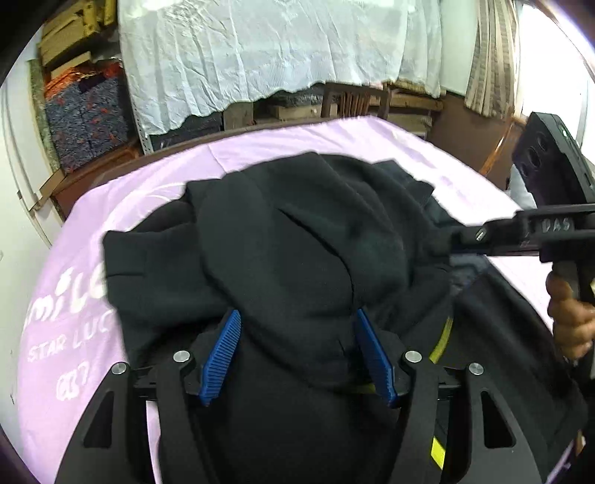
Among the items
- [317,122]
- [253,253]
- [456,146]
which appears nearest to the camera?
[253,253]

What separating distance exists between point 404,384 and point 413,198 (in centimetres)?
16.9

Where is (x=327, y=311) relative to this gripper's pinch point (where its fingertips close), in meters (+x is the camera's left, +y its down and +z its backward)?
(-0.018, -0.001, -0.003)

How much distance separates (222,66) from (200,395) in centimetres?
112.1

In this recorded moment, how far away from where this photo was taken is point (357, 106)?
857 millimetres

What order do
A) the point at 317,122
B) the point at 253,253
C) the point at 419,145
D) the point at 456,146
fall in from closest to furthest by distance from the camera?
1. the point at 253,253
2. the point at 419,145
3. the point at 317,122
4. the point at 456,146

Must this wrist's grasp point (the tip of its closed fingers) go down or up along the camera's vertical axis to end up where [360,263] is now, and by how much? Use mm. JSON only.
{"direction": "up", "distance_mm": 29}

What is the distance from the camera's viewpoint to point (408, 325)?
0.397 feet

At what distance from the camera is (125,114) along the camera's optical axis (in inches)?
29.87

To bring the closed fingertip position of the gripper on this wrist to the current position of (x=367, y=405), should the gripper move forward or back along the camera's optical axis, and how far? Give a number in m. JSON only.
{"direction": "back", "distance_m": 0.023}

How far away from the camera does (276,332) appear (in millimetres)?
125

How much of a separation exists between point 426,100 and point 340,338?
1687mm

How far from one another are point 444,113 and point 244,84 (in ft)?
4.481

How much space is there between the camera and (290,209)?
0.184m

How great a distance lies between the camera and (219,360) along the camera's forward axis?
82 millimetres

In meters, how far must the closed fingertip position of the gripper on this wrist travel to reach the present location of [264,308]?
0.020

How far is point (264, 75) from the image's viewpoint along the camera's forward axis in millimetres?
822

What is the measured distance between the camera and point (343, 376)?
0.375 ft

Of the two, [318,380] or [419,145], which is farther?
[419,145]

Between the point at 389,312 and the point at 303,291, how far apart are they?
5.6 cm

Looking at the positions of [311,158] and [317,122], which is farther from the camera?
[317,122]

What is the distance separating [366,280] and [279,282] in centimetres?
5.5

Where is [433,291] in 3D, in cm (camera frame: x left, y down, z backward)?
(-8.8, 2.4, -12.9)

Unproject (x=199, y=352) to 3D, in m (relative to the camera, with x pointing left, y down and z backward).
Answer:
(0.039, 0.038, -0.078)

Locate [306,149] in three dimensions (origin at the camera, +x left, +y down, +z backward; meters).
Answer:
(-0.015, -0.188, -0.383)

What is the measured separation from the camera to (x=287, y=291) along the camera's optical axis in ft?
0.465

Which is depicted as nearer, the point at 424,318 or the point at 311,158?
the point at 424,318
